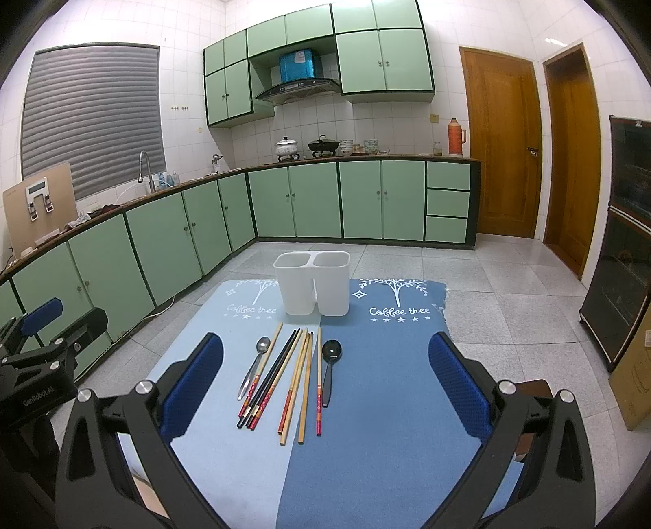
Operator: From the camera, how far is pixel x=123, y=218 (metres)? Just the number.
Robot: 1.132
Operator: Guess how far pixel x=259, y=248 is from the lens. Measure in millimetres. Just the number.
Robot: 2413
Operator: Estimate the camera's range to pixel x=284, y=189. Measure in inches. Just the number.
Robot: 88.5
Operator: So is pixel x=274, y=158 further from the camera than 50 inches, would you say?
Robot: Yes.
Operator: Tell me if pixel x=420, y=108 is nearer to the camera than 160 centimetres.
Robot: No.
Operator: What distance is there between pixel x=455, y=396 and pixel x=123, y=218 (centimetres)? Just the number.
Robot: 170.2
